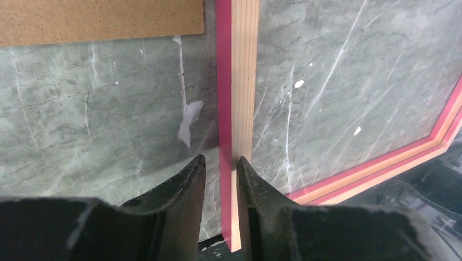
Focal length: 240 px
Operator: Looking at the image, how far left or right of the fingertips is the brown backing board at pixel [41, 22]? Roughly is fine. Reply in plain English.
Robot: To be in line with the brown backing board at pixel [41, 22], the fingertips should slide 7 centimetres left.
